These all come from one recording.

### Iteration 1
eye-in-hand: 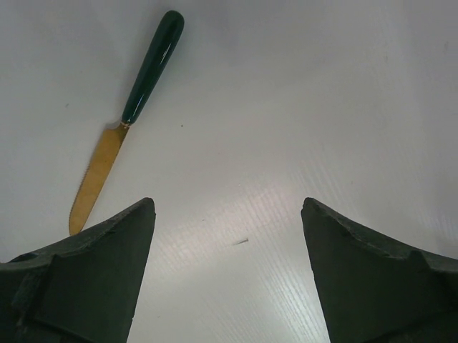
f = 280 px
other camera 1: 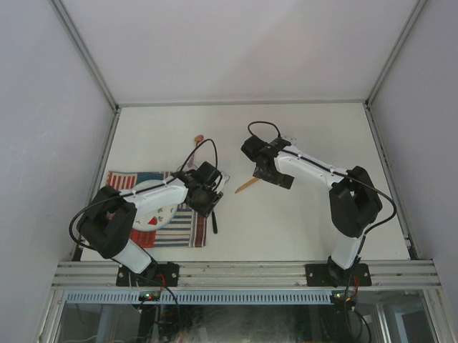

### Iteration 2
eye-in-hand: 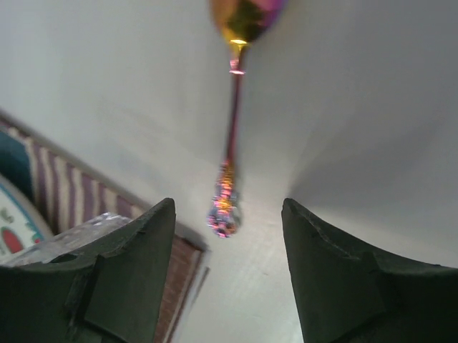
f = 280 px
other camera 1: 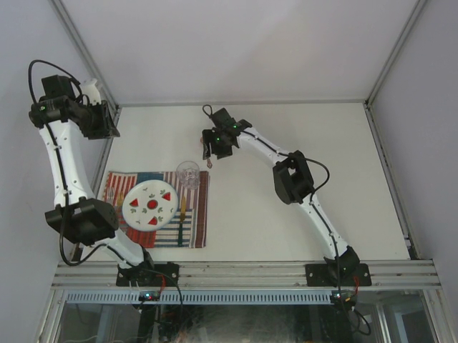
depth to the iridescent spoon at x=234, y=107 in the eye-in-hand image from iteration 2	5.7 inches
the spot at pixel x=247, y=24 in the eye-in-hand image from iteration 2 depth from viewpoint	4.7 inches
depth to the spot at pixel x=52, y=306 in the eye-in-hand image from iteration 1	2.5 inches
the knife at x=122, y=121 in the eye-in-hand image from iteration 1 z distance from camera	8.0 inches
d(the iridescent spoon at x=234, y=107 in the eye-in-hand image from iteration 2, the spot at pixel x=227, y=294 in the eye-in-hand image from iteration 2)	5.2 inches
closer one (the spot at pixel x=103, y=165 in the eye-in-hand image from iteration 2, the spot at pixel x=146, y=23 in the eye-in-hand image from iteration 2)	the spot at pixel x=146, y=23 in the eye-in-hand image from iteration 2
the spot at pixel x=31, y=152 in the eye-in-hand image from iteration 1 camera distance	8.2 inches
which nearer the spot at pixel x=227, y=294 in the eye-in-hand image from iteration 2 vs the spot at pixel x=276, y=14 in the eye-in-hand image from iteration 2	the spot at pixel x=276, y=14 in the eye-in-hand image from iteration 2
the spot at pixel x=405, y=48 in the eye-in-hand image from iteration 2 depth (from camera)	4.3 inches
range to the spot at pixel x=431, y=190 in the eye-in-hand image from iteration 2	4.8 inches
